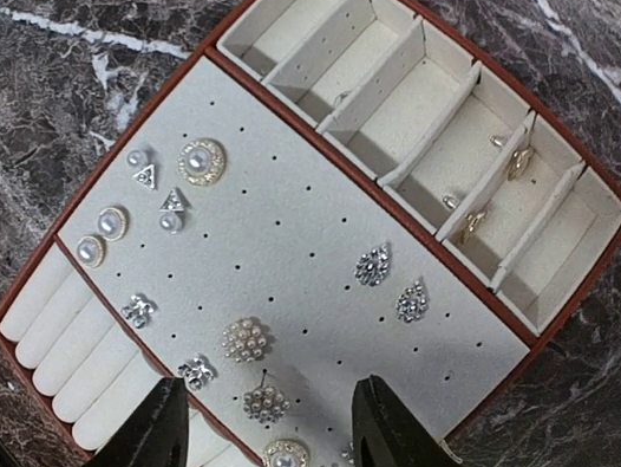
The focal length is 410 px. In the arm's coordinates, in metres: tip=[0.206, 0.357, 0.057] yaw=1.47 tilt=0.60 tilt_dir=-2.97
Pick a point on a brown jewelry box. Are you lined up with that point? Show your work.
Brown jewelry box: at (213, 49)
Spot straight below the gripper: (284, 368)
Gap right in the image ≈ -0.024 m
Gap up in the image ≈ 0.106 m
Image right, in the arm's axes = (cos(yaw), sin(yaw)) = (cos(1.47), sin(1.47)) = (0.101, 0.995)
Image up, in the arm's axes = (-sin(yaw), cos(yaw)) = (-0.995, 0.101)
Move = gap right × image right + gap up × image up = -0.024 × (0.101, 0.995) + 0.106 × (-0.995, 0.101) = (-0.108, -0.013) m
Goal = tip + move = (0.206, 0.357) + (-0.108, -0.013) = (0.098, 0.344) m
Length of the move = √((-0.108)² + (-0.013)²) = 0.109 m
Lined up (within 0.02 m)? 0.109 ≥ 0.02, so no
